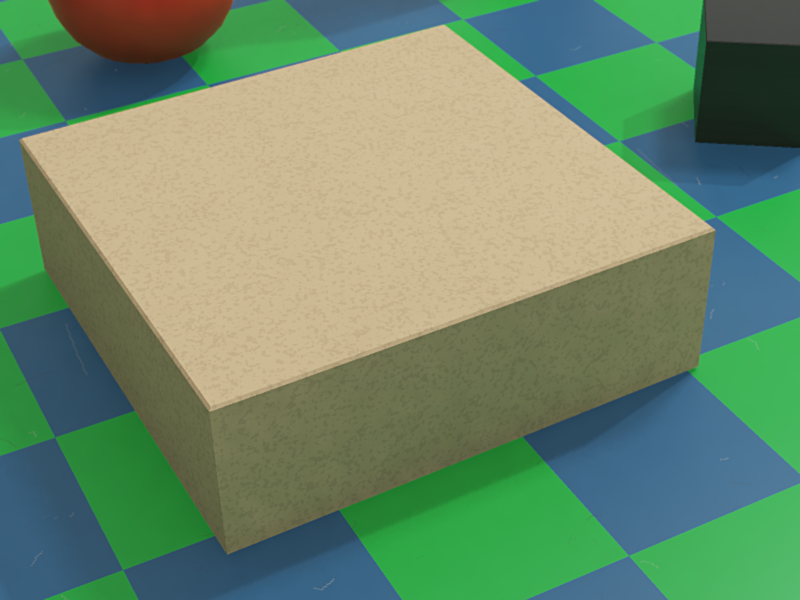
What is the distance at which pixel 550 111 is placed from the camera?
480 mm

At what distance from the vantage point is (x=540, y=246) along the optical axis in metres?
0.419

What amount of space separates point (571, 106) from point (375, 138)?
14.1cm

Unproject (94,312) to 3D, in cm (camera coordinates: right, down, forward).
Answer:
(-9.2, 0.4, 45.1)

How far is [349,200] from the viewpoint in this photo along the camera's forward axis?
0.440 m

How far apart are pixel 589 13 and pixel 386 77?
181 millimetres

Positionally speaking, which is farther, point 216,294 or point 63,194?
point 63,194

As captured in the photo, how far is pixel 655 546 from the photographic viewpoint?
39.6 centimetres

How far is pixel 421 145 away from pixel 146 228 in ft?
0.297

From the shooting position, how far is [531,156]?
45.7 centimetres

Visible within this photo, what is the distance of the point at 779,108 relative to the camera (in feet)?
1.798

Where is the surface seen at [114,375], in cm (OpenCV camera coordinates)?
(-8.6, 2.3, 45.4)

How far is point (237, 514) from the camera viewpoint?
389 mm

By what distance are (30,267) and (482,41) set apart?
22.6cm

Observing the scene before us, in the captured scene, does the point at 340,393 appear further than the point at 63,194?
No

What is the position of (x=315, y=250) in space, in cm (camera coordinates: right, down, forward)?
(-2.4, -1.4, 41.9)

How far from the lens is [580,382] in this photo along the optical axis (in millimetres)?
430

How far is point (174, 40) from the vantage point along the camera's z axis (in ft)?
1.946

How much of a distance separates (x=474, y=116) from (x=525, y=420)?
0.106 m

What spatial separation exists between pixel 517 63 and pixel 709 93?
0.095m
